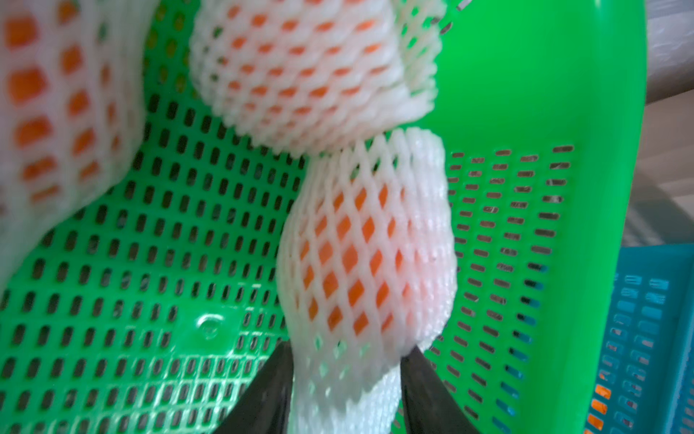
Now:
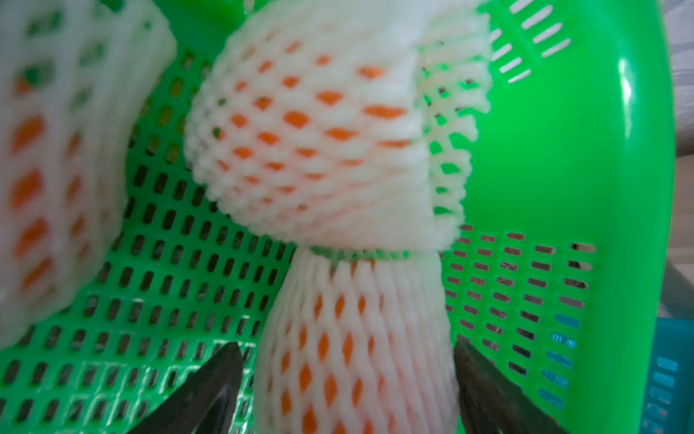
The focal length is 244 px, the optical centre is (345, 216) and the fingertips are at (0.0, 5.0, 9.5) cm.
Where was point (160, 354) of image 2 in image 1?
[183, 265]
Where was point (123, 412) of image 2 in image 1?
[157, 314]
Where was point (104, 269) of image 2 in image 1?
[130, 186]
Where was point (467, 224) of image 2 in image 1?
[457, 150]
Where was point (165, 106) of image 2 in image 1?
[170, 39]
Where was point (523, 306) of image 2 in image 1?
[509, 213]
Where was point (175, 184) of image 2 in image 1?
[185, 112]
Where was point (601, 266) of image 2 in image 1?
[579, 161]
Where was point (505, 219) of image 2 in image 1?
[492, 138]
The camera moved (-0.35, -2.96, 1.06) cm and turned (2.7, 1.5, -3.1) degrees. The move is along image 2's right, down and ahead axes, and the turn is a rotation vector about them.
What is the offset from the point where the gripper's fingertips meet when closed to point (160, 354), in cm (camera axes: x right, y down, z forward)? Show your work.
Match in image 1: (183, 265)
Lens distortion: small
Without the rotation = (183, 265) rotated by (-2.7, -1.5, 3.1) degrees = (169, 269)
Disparity in y = 269 - 354 = -85 px
Pixels from centre = 269 - 216 = 53 px
Depth = (focal length × move down - pixels from centre × move ahead) / disparity = (244 × (-2.96) - 53 × 1.06) / (-85) = (-722.24 - 56.18) / (-85) = -778.42 / (-85) = 9.2 cm
Right of the camera ≈ -7.0 cm
Down from the camera ≈ 4.9 cm
From the fingertips = (right, down, depth) - fingertips = (-7.0, 4.9, 9.2) - (0.0, 5.0, 9.5) = (-7.0, -0.1, -0.3) cm
Between the fingers? no
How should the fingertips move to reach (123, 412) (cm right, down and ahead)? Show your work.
Match in image 1: (157, 314)
Lens distortion: small
Without the rotation = (157, 314) rotated by (-2.7, -1.5, 3.1) degrees = (137, 319)
Disparity in y = 319 - 412 = -93 px
Pixels from centre = 319 - 216 = 103 px
Depth = (focal length × move down - pixels from centre × move ahead) / disparity = (244 × (-2.96) - 103 × 1.06) / (-93) = (-722.24 - 109.18) / (-93) = -831.42 / (-93) = 8.9 cm
Right of the camera ≈ -8.2 cm
Down from the camera ≈ 6.8 cm
From the fingertips = (right, down, depth) - fingertips = (-8.2, 6.8, 8.9) - (0.0, 5.0, 9.5) = (-8.2, 1.8, -0.6) cm
Between the fingers? no
